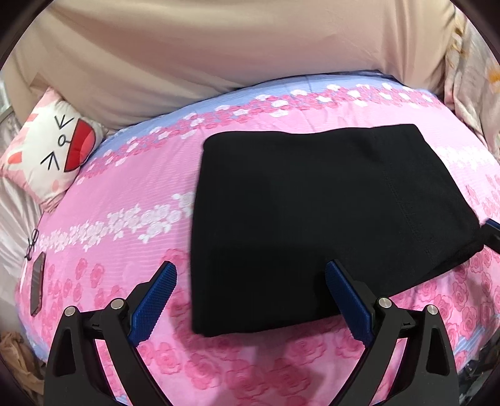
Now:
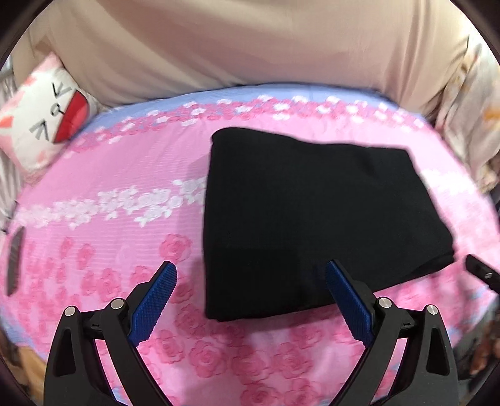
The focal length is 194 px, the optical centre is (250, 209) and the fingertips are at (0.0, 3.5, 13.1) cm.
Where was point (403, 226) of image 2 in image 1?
[415, 217]
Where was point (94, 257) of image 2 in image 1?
[104, 276]
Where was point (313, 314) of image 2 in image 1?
[315, 327]
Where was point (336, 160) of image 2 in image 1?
[331, 150]
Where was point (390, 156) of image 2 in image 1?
[394, 135]
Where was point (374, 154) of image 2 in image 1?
[375, 135]
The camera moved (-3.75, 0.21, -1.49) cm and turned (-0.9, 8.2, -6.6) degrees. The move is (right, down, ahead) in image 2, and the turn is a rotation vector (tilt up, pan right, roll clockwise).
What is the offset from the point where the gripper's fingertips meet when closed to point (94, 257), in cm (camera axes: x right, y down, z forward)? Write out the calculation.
Same point in image 1: (104, 276)
Lens distortion: too large to triangulate
Depth by eye ≈ 19.2 cm
Right of the camera ≈ -21.0 cm
Down from the camera ≈ 6.5 cm
Offset = (right, down, depth) - fingertips = (-21.0, 6.5, 19.2) - (0.0, 3.5, 13.1) = (-21.0, 3.0, 6.1) cm
Between the fingers? no
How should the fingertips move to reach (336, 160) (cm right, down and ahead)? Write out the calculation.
Same point in image 1: (331, 150)
Lens distortion: small
Corrected for the turn = (331, 150) rotated by (0.9, -8.2, 6.6) degrees = (306, 157)
Disparity in x = 306 - 336 = -30 px
Pixels from centre = 306 - 250 = 56 px
Depth = (focal length × move right - pixels from centre × move ahead) / disparity = (194 × (-3.75) - 56 × (-1.49)) / (-30) = (-727.5 - (-83.44)) / (-30) = -644.06 / (-30) = 21.5 cm
Right of the camera ≈ 10.5 cm
Down from the camera ≈ -6.0 cm
Offset = (right, down, depth) - fingertips = (10.5, -6.0, 21.5) - (0.0, 3.5, 13.1) = (10.5, -9.5, 8.4) cm
Between the fingers? no
